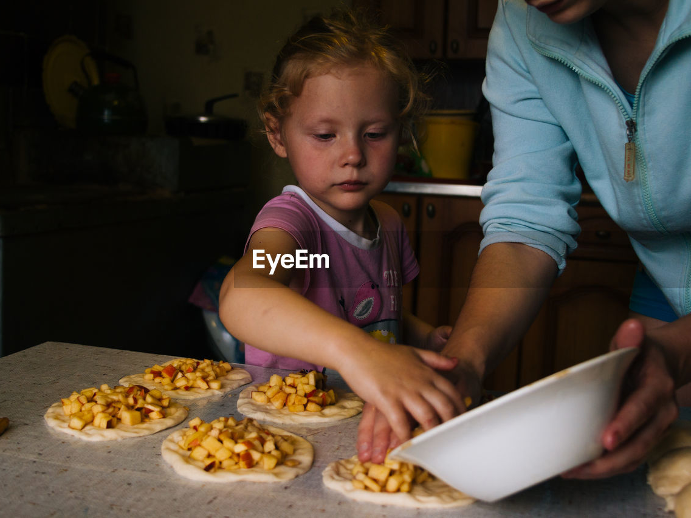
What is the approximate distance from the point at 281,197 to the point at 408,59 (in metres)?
0.39

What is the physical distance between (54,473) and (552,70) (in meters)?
0.87

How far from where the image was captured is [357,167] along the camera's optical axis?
45.2 inches

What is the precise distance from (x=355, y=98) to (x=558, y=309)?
146cm

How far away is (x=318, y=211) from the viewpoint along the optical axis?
1261 mm

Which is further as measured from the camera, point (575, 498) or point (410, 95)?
point (410, 95)

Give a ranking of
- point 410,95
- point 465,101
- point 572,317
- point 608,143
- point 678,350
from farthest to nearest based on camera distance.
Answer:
point 465,101 > point 572,317 > point 410,95 > point 608,143 > point 678,350

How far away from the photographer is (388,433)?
2.28 ft

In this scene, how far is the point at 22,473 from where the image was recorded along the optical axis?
73 cm

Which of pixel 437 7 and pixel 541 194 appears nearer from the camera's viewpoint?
pixel 541 194

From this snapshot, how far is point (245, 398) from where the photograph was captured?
97 centimetres

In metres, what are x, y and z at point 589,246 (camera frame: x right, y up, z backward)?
(0.83, 0.04, -2.22)

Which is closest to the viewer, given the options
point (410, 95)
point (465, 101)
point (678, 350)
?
point (678, 350)

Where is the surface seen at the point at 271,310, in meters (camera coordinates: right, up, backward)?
(-0.09, -0.06, -0.82)

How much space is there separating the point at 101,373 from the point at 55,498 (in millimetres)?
402

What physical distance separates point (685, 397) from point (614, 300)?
1.06 meters

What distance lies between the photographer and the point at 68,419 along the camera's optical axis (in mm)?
866

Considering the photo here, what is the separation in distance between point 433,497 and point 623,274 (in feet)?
5.74

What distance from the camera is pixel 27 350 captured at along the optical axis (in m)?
1.17

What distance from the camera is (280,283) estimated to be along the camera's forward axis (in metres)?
0.92

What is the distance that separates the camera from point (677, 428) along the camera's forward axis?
0.79 m

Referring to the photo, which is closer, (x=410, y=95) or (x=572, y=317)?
(x=410, y=95)

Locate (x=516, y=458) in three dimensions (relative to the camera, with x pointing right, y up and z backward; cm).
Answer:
(14, -17, -55)
